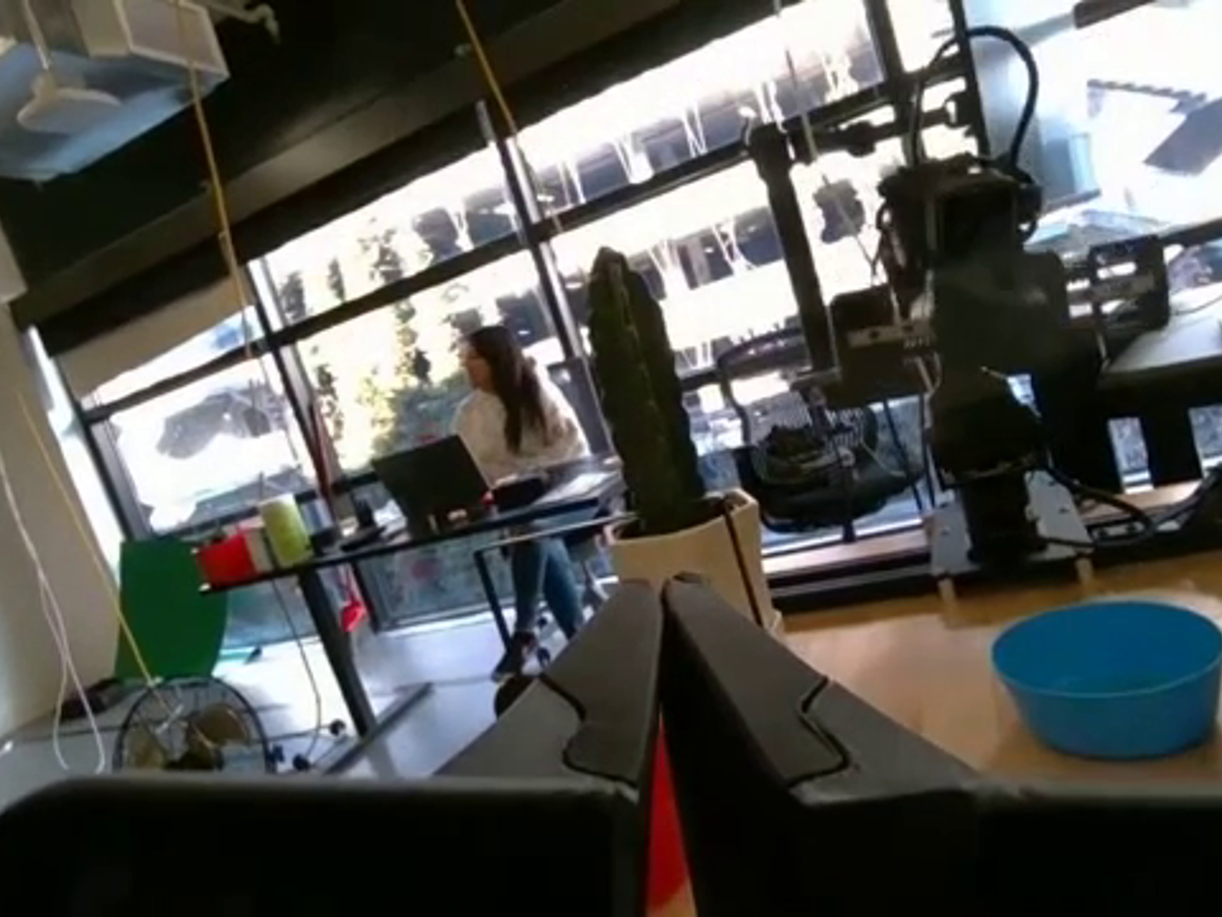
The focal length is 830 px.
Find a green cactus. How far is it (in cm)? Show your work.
Location: (637, 380)
Edge pixels: (602, 400), (679, 381)
Apparent size = √((679 − 602)² + (400 − 381)²) = 79 px
True size ≈ 6.6 cm
Distance from the camera = focal length × true size / apparent size = 830 × 6.6 / 79 = 69.3 cm
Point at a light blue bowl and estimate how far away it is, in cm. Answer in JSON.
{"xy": [1106, 663], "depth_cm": 50.8}
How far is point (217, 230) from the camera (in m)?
3.675
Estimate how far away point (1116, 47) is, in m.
2.705
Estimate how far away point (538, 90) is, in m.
3.265
